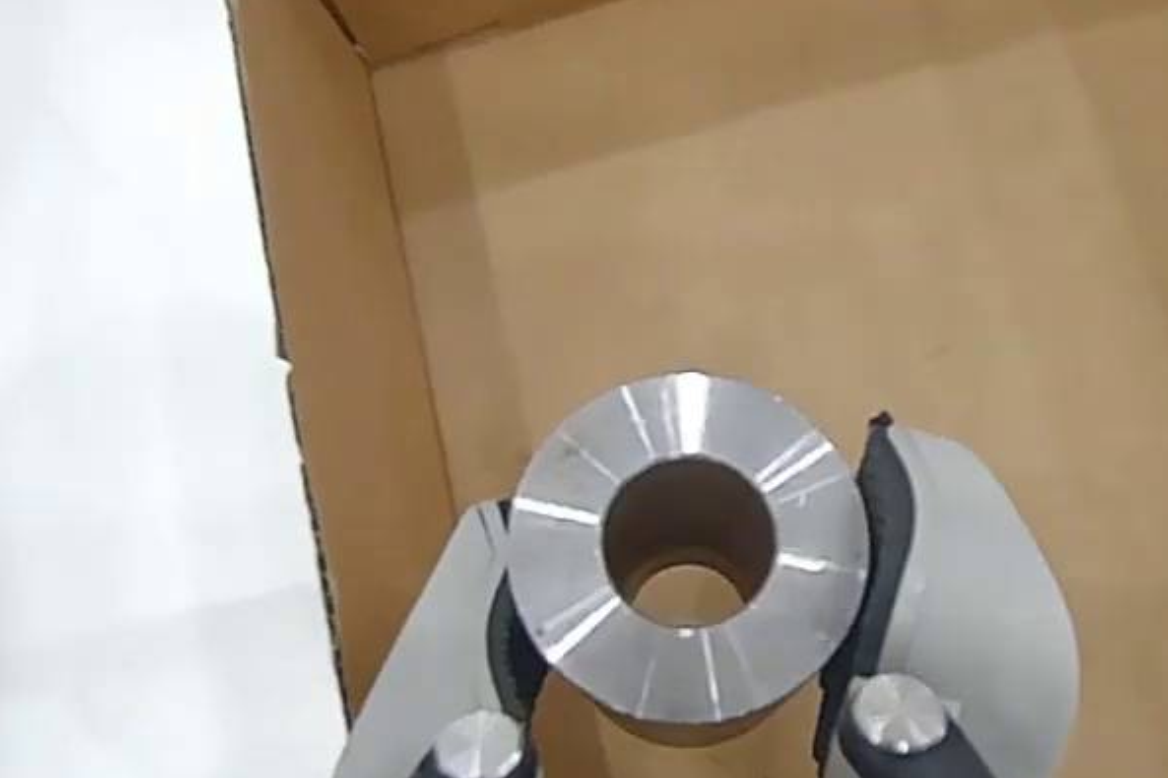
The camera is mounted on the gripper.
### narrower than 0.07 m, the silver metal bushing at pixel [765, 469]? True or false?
true

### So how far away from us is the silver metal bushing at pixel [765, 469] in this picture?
4.4 in

